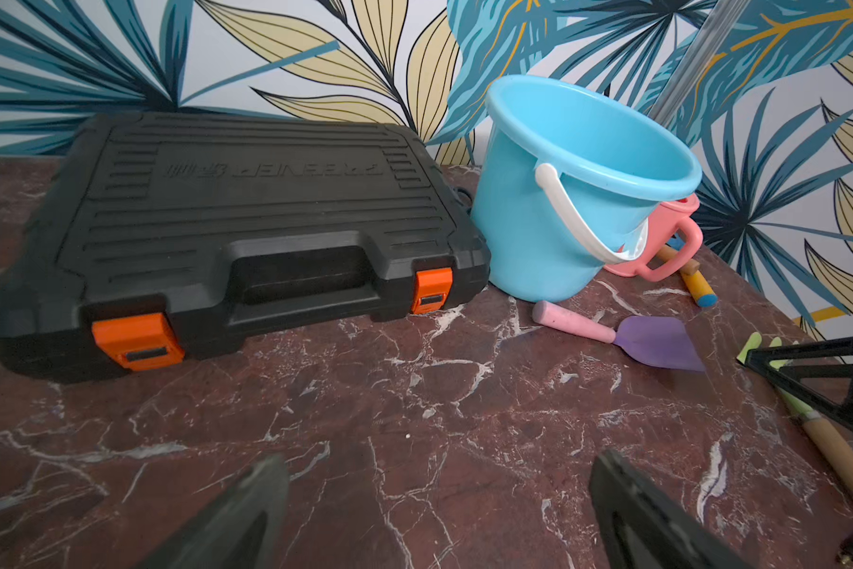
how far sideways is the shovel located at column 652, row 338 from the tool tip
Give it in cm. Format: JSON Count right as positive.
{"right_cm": 26.5}

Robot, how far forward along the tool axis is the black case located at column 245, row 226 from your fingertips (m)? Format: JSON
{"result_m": 0.201}

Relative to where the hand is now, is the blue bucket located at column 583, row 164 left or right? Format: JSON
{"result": "right"}

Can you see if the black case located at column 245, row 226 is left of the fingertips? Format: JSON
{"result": true}

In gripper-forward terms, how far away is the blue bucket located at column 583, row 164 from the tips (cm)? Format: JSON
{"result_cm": 19.3}

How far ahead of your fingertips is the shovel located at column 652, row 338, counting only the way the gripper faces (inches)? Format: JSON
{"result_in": 10.2}

